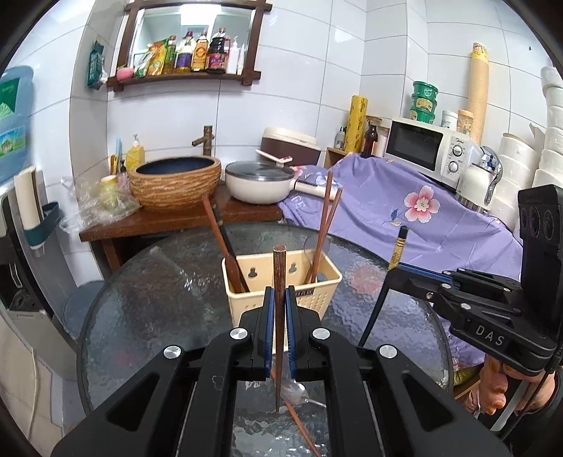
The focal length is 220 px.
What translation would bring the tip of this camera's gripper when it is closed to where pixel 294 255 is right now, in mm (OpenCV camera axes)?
(19, -8, 178)

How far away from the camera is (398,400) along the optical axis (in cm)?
4.2

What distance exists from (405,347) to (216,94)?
1.222 m

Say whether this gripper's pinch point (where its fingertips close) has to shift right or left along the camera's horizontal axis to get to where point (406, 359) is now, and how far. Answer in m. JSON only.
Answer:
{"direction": "right", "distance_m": 0.045}

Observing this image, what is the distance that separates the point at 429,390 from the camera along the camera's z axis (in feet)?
0.138

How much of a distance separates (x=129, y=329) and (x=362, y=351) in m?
0.408

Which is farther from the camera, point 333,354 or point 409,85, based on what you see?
point 409,85

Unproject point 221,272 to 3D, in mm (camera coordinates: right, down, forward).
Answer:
(-137, 84, 481)

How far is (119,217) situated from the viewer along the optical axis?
61.8 cm

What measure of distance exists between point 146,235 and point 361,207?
87.0cm

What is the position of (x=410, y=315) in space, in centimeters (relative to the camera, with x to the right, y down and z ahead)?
(29.6, 18.0, 40.6)

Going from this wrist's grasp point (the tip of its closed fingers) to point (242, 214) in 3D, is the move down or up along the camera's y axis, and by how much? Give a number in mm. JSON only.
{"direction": "up", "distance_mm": 114}

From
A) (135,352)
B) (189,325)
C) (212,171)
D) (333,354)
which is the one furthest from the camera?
(212,171)

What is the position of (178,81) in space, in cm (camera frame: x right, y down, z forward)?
(-50.0, -75.8, 76.0)

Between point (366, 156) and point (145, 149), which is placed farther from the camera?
point (366, 156)

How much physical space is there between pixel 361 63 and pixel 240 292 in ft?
5.140

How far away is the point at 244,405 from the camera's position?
0.761 feet

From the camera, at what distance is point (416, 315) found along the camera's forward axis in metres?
0.406

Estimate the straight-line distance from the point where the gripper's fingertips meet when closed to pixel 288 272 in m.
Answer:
0.188

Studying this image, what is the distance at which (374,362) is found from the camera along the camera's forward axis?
6.4cm

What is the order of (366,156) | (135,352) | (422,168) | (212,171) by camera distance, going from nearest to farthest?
(135,352) → (212,171) → (422,168) → (366,156)

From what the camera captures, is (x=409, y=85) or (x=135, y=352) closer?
(x=135, y=352)

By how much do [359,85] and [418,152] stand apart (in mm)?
707

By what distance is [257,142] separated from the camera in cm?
110.3

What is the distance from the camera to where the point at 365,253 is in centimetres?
61.4

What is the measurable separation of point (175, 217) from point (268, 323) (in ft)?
2.295

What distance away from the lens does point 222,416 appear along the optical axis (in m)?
0.042
